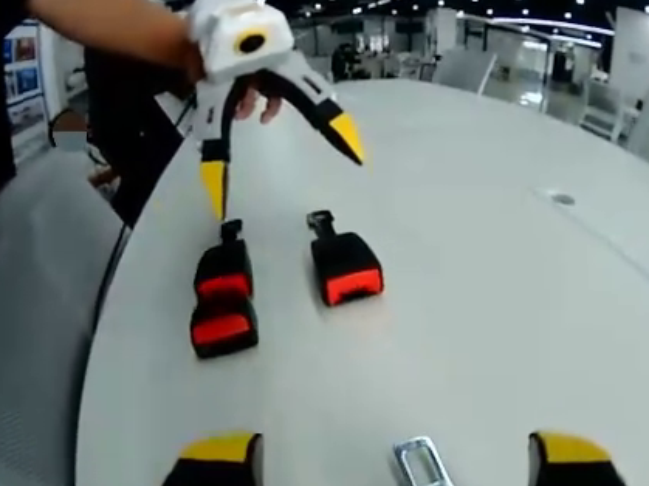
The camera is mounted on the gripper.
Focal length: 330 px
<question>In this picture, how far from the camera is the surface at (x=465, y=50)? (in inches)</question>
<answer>56.7 in</answer>
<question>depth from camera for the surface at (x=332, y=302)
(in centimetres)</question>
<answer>24.9 cm</answer>
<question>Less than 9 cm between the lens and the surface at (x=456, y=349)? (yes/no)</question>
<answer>no</answer>
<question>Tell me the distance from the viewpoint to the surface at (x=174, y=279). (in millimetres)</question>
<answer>323 mm</answer>
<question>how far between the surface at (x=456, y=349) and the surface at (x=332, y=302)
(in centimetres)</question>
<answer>9.9 cm</answer>
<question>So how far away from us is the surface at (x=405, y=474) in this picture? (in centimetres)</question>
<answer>13.6 cm</answer>
